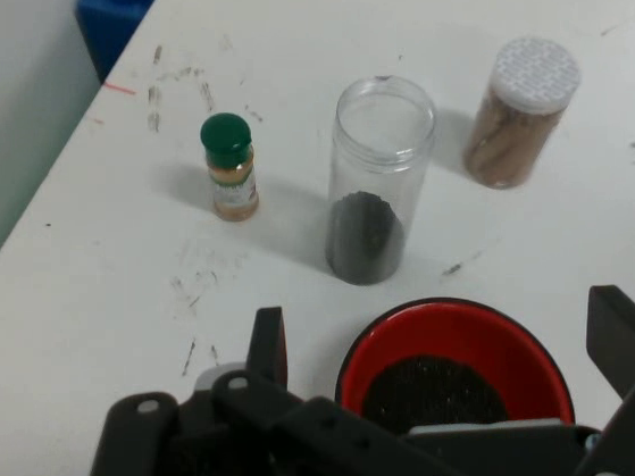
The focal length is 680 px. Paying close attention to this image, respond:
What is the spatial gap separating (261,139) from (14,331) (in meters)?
0.259

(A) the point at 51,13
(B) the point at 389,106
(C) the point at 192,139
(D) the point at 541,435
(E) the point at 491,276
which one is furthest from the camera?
(A) the point at 51,13

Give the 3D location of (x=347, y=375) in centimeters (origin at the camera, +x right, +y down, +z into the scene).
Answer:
(2.0, 9.2, 45.7)

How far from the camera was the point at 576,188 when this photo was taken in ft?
1.983

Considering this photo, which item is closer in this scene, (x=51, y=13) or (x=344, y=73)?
(x=344, y=73)

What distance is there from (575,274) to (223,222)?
0.294 m

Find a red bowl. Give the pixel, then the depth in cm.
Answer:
(450,361), 50.5 cm

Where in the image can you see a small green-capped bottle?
(228, 165)

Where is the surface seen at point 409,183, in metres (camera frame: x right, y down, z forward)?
(0.058, -0.035, 0.436)

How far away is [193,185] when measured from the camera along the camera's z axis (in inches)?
23.51

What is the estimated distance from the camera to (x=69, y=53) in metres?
0.853

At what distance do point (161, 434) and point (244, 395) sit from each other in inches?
0.73

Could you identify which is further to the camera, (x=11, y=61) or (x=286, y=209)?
(x=11, y=61)

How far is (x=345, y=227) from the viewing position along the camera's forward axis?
1.583 feet

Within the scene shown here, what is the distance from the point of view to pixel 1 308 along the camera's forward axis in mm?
537

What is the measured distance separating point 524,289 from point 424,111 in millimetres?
206

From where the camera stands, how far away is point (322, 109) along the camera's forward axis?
2.108 ft

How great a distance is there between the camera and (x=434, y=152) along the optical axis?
0.620 m

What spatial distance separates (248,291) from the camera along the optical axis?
0.549m
